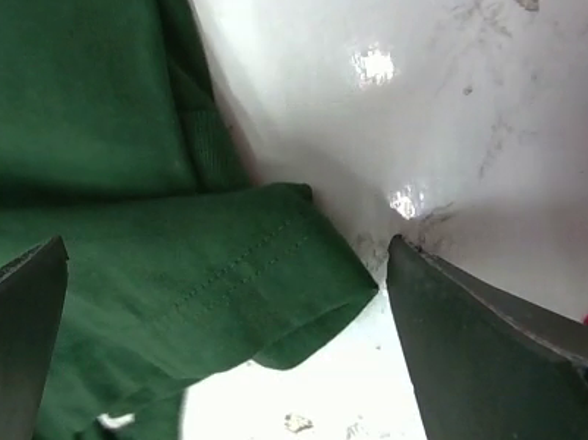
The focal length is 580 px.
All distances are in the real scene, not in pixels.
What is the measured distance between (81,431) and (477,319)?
0.723ft

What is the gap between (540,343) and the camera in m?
0.087

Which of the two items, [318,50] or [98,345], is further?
[98,345]

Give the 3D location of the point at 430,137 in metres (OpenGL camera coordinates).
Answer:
(0.032, 0.020, -0.140)

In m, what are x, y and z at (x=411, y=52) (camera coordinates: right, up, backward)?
(0.027, 0.039, -0.135)

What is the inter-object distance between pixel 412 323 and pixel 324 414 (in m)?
0.070

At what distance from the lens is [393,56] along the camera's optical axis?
13.7 cm

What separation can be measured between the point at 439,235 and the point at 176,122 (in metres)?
0.078

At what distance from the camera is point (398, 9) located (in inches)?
5.20

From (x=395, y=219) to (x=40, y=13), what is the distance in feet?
0.411

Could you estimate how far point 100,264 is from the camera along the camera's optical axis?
172 mm

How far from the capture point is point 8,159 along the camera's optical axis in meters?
0.189

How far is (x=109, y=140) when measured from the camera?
0.170 meters

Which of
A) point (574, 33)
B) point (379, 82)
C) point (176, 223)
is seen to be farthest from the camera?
point (176, 223)

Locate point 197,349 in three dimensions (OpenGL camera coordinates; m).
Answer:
(-0.029, -0.039, -0.173)

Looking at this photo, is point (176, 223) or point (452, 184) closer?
point (452, 184)

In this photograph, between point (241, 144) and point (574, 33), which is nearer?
point (574, 33)

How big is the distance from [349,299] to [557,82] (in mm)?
73

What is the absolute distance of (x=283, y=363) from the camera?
17.9cm

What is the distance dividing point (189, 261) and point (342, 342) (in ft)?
0.172

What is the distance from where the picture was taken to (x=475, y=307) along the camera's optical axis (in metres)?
0.103

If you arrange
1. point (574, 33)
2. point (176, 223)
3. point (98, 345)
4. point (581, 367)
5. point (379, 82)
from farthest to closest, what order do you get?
point (98, 345) → point (176, 223) → point (379, 82) → point (574, 33) → point (581, 367)

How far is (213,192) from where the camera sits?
165mm
